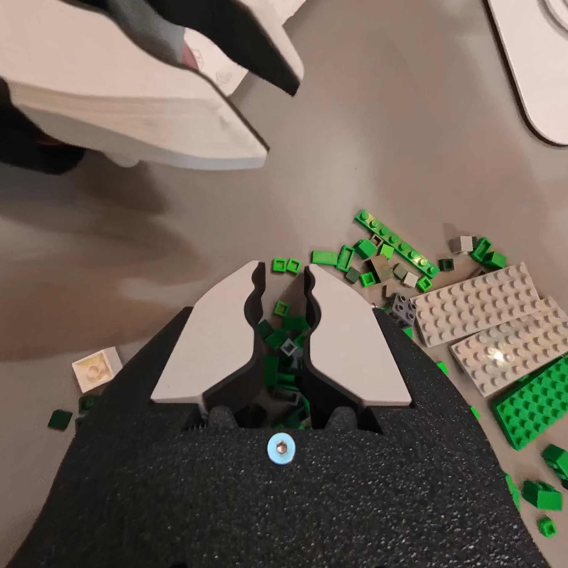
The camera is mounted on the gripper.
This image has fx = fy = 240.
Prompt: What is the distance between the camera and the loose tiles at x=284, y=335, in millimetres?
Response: 138mm.

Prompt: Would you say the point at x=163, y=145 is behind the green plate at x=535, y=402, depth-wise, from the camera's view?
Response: No.

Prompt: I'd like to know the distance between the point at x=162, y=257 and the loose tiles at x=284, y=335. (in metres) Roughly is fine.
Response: 0.09m.

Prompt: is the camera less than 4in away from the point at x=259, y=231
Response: No.

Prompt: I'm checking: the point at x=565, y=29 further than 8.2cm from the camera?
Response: Yes.

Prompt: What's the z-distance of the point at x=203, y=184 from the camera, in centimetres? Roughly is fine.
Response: 15cm.

